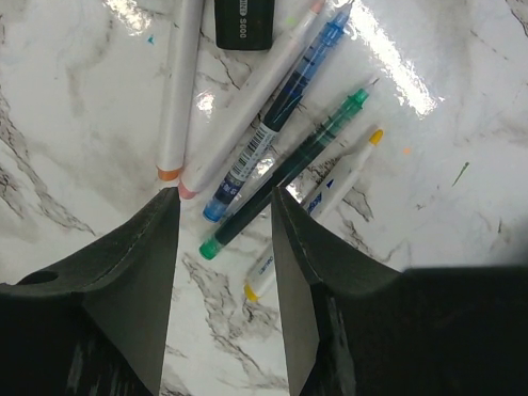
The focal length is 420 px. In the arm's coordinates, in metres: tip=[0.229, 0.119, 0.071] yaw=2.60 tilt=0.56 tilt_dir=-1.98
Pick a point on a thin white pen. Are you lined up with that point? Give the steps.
Thin white pen: at (186, 28)
Going straight down, the gripper lands at: (237, 150)
Error right in the picture ≈ -0.021 m
Error up in the picture ≈ 0.056 m
Picture right, in the arm's axes = (cos(yaw), sin(yaw)) = (cos(2.60), sin(2.60)) = (-0.857, 0.516)
Picture up, in the arm's axes = (-sin(yaw), cos(yaw)) = (-0.516, -0.857)
Move = error right × picture right + error up × picture up = -0.021 × (-0.857, 0.516) + 0.056 × (-0.516, -0.857) = (-0.011, -0.059) m
New position = tip + move = (0.229, 0.119) + (-0.011, -0.059) = (0.218, 0.060) m
Length of the move = √((-0.011)² + (-0.059)²) = 0.060 m
Lined up (within 0.02 m)? 0.060 ≥ 0.02, so no
